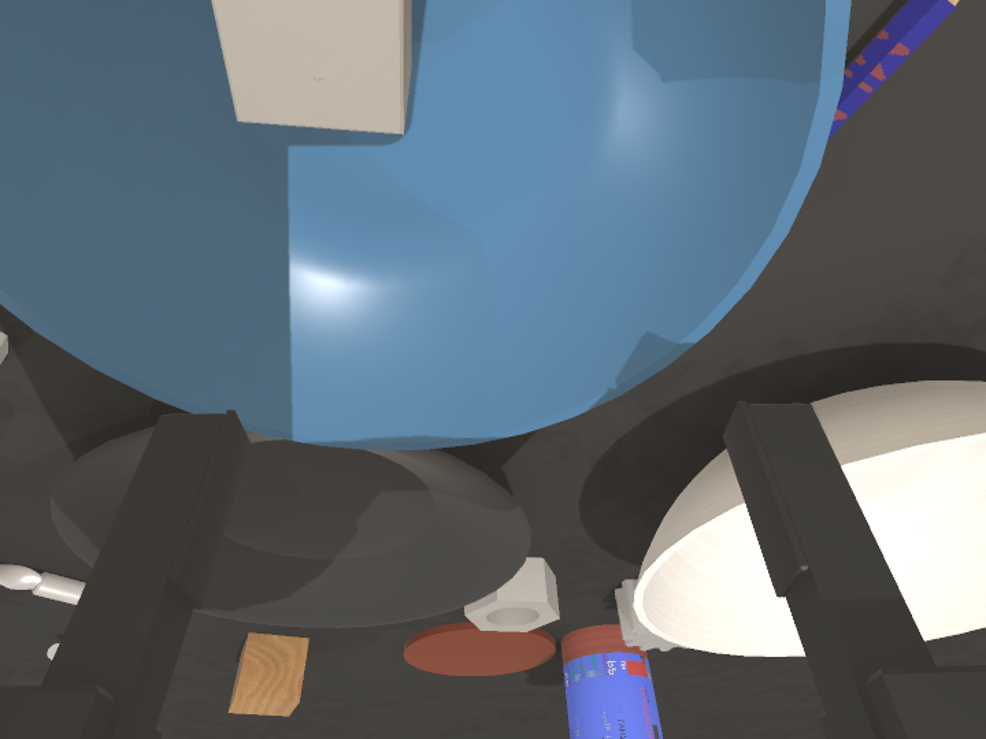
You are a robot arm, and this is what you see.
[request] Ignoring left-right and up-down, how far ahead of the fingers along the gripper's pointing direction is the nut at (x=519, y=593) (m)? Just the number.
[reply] 0.049
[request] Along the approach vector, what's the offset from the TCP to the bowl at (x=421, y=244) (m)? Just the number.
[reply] 0.055
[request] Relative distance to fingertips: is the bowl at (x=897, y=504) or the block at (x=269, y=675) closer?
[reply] bowl
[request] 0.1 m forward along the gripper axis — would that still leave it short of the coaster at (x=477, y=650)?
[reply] No.
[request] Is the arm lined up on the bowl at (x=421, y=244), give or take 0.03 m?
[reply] Yes.
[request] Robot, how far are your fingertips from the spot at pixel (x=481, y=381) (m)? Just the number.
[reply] 0.045
